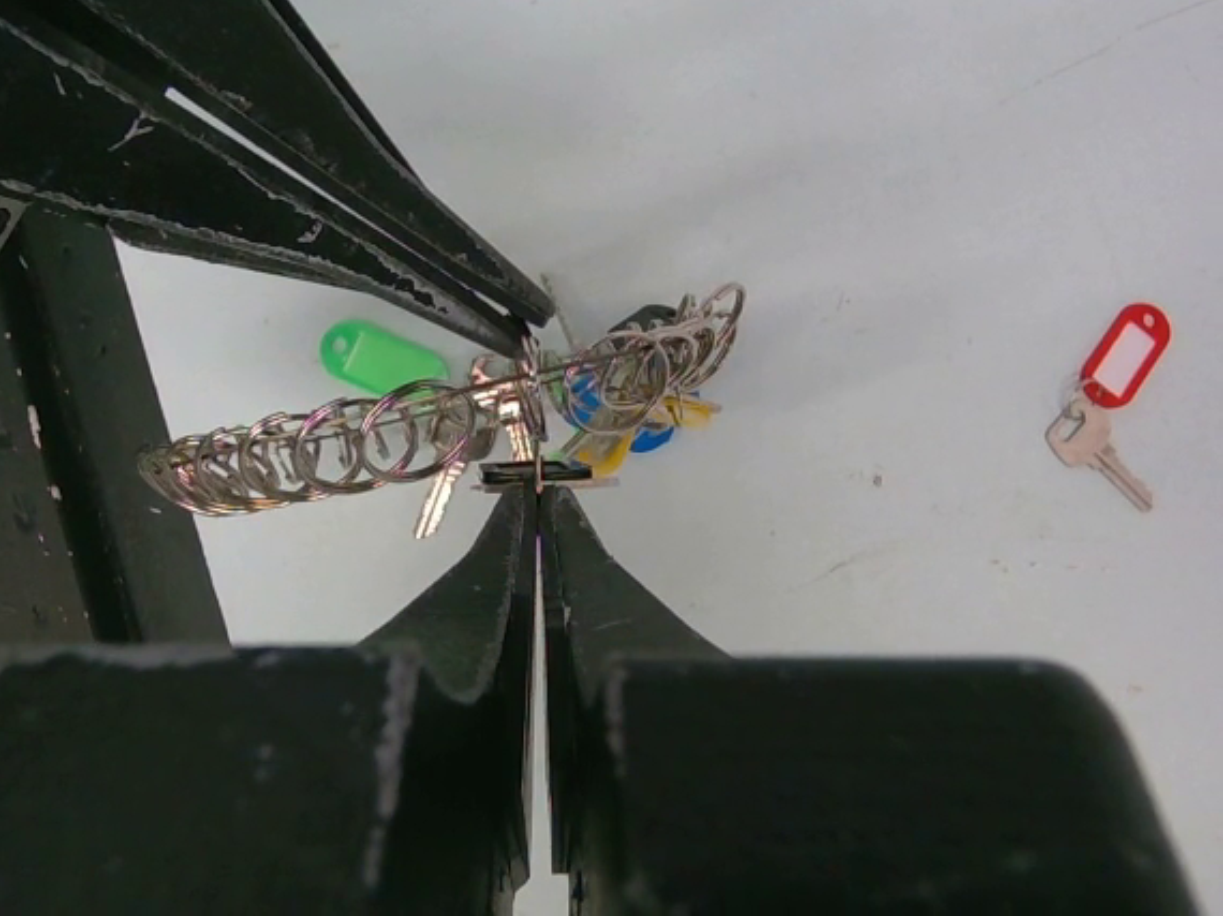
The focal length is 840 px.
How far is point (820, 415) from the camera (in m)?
0.323
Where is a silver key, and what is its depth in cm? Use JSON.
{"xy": [1082, 427], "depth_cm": 33.2}
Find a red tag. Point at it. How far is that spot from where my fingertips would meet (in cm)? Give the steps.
Where the fingertips would meet: pixel (539, 502), depth ≈ 14.9 cm
Red tag: pixel (1133, 342), depth ≈ 33.5 cm
Ahead = object depth - fingertip depth = 33.5 - 14.9 = 18.6 cm
Right of the fingertips ≈ 23.9 cm
Down from the fingertips ≈ -4.3 cm
Total distance = sqrt(ahead^2 + right^2 + down^2) = sqrt(18.6^2 + 23.9^2 + (-4.3)^2) = 30.6 cm
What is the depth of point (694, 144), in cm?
32.4
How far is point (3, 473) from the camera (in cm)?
29.0
